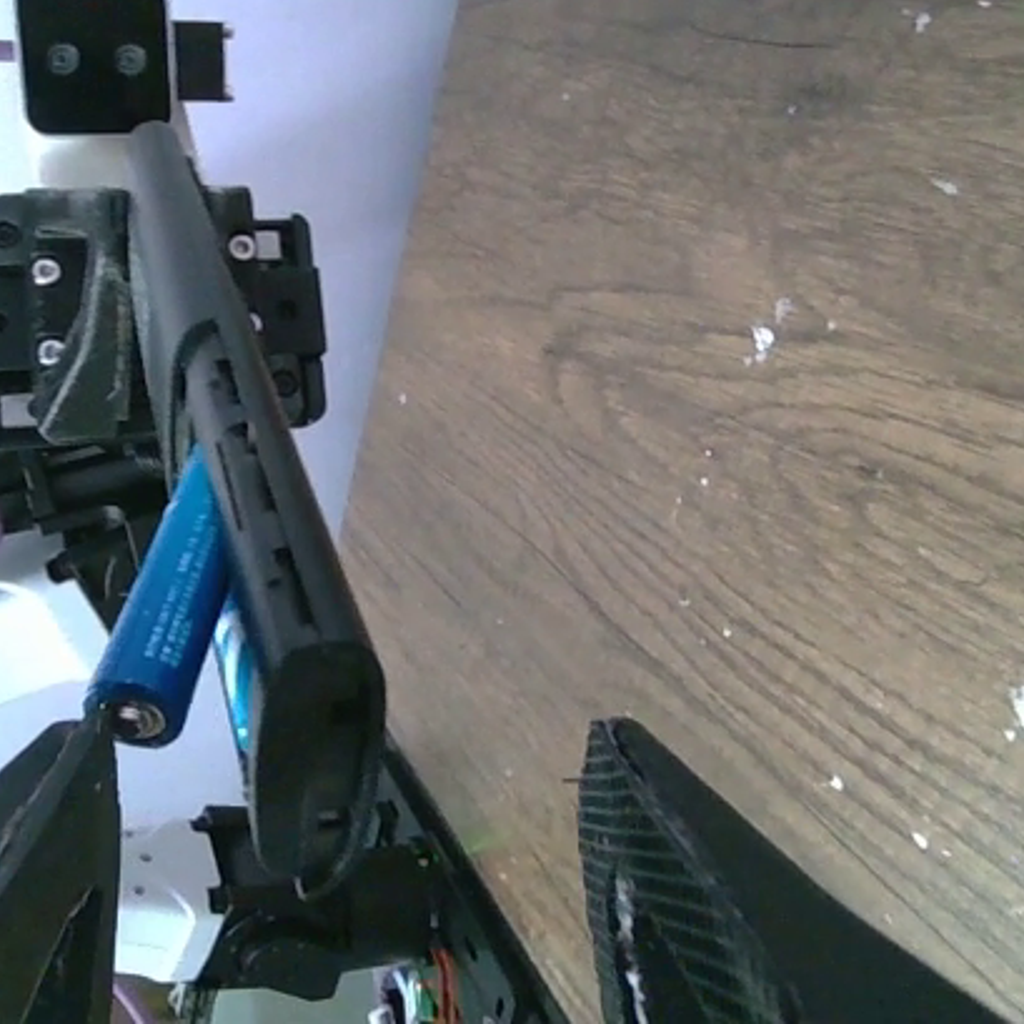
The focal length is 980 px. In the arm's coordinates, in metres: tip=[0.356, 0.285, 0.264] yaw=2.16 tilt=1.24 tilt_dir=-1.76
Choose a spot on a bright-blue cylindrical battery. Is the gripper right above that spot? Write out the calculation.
Bright-blue cylindrical battery: at (153, 662)
Where the gripper would land: (389, 775)
Gap right in the picture: about -0.001 m
Gap up in the picture: about 0.010 m
Picture right, in the arm's axes = (cos(yaw), sin(yaw)) = (cos(2.16), sin(2.16)) = (-0.556, 0.831)
Picture up, in the arm's axes = (-sin(yaw), cos(yaw)) = (-0.831, -0.556)
Move = gap right * picture right + gap up * picture up = -0.001 * (-0.556, 0.831) + 0.010 * (-0.831, -0.556) = (-0.008, -0.006) m
Target = tip + move = (0.356, 0.285) + (-0.008, -0.006) = (0.348, 0.279) m
Distance to move = sqrt((-0.008)^2 + (-0.006)^2) = 0.010 m
Lined up (within 0.02 m)? 0.010 < 0.02, so yes
